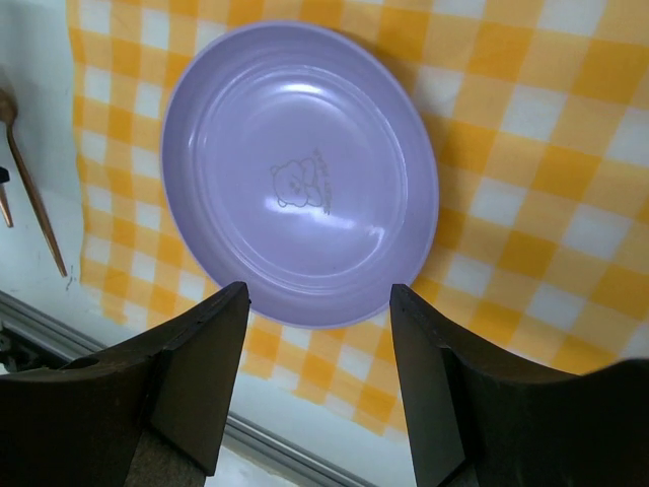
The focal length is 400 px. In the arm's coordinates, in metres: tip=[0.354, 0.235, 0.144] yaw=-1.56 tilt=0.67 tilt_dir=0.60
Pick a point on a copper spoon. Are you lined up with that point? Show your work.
Copper spoon: pixel (32, 193)
Where the gripper would land if lowered straight down: (399, 217)
Gap right in the picture ≈ -0.388 m
Gap up in the picture ≈ -0.018 m (measured parallel to the ground, though from here the point appears above the landing spot)
Picture right, in the arm's axes = (cos(yaw), sin(yaw)) = (cos(-1.56), sin(-1.56)) = (0.011, -1.000)
Picture up, in the arm's axes = (-sin(yaw), cos(yaw)) = (1.000, 0.011)
Move = gap right · picture right + gap up · picture up = -0.388 · (0.011, -1.000) + (-0.018) · (1.000, 0.011) = (-0.022, 0.388) m
Goal = tip + move = (0.354, 0.235) + (-0.022, 0.388) = (0.332, 0.623) m
Distance to move = √((-0.022)² + 0.388²) = 0.389 m
Lined up (within 0.02 m)? 0.389 ≥ 0.02, so no
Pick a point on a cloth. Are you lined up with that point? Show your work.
Cloth: pixel (528, 90)
Where the gripper would land if lowered straight down: (399, 217)
Gap right in the picture ≈ 0.064 m
Gap up in the picture ≈ 0.073 m
Picture right, in the arm's axes = (cos(yaw), sin(yaw)) = (cos(-1.56), sin(-1.56)) = (0.011, -1.000)
Picture up, in the arm's axes = (-sin(yaw), cos(yaw)) = (1.000, 0.011)
Move = gap right · picture right + gap up · picture up = 0.064 · (0.011, -1.000) + 0.073 · (1.000, 0.011) = (0.074, -0.063) m
Goal = tip + move = (0.354, 0.235) + (0.074, -0.063) = (0.428, 0.172) m
Distance to move = √(0.074² + (-0.063)²) = 0.097 m
Lined up (within 0.02 m)? 0.097 ≥ 0.02, so no
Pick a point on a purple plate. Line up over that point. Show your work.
Purple plate: pixel (300, 175)
Where the gripper would land if lowered straight down: (399, 217)
Gap right in the picture ≈ -0.072 m
Gap up in the picture ≈ 0.021 m
Picture right, in the arm's axes = (cos(yaw), sin(yaw)) = (cos(-1.56), sin(-1.56)) = (0.011, -1.000)
Picture up, in the arm's axes = (-sin(yaw), cos(yaw)) = (1.000, 0.011)
Move = gap right · picture right + gap up · picture up = -0.072 · (0.011, -1.000) + 0.021 · (1.000, 0.011) = (0.020, 0.072) m
Goal = tip + move = (0.354, 0.235) + (0.020, 0.072) = (0.374, 0.307) m
Distance to move = √(0.020² + 0.072²) = 0.075 m
Already lined up (within 0.02 m)? 0.075 ≥ 0.02, so no
